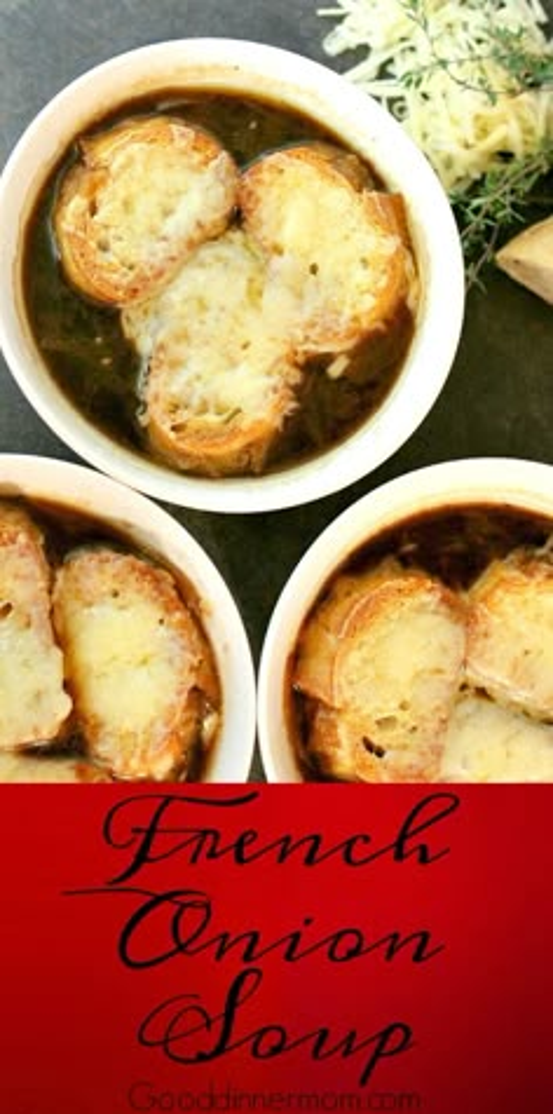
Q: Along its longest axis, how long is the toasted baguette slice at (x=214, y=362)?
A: Roughly 6.4 cm
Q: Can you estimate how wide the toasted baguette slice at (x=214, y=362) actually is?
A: Roughly 4.1 cm
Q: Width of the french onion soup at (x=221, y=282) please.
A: Roughly 11.0 cm
